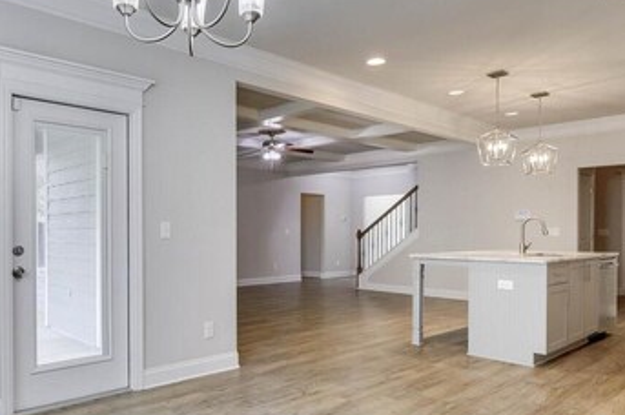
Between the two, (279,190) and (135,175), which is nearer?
(135,175)

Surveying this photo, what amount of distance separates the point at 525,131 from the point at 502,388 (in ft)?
17.7

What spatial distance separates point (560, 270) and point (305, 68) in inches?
116

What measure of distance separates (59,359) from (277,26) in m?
2.86

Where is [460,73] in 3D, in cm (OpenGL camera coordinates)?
(142, 130, -552)

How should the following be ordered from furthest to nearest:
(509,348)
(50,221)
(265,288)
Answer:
(265,288)
(509,348)
(50,221)

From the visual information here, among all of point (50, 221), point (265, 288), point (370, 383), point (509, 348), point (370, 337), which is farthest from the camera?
point (265, 288)

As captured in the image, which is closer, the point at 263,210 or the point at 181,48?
the point at 181,48

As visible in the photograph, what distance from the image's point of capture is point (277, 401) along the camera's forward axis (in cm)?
350

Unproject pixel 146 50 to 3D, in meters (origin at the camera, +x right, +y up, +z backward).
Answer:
(-1.22, 1.14, -3.82)

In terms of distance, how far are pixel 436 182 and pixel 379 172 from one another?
3734 millimetres

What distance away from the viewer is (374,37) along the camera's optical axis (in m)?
4.43

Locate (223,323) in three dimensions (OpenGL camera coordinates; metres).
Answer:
(-0.74, -0.96, -4.23)

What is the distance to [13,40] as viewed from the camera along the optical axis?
10.3 feet

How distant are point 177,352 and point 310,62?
286 cm

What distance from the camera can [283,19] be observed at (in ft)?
13.0

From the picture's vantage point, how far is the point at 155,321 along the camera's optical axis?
375 cm

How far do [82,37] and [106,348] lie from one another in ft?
6.94

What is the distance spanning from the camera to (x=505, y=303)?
4.83m

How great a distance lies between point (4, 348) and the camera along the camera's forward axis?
2932mm

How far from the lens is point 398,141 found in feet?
28.2

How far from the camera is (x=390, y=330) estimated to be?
616cm
